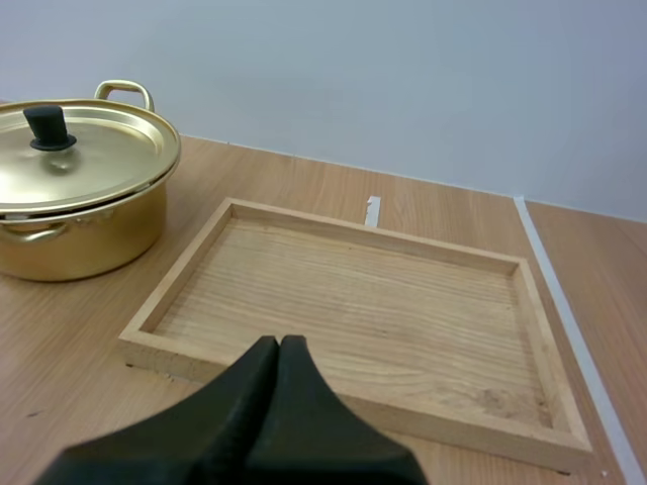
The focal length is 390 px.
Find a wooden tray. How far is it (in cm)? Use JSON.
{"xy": [428, 332], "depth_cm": 27.0}
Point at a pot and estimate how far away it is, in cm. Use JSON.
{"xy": [88, 164], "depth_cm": 26.5}
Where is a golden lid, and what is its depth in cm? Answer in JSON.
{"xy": [117, 147], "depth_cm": 29.1}
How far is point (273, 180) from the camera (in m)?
0.424
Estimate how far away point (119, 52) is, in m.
0.431
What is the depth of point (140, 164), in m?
0.280
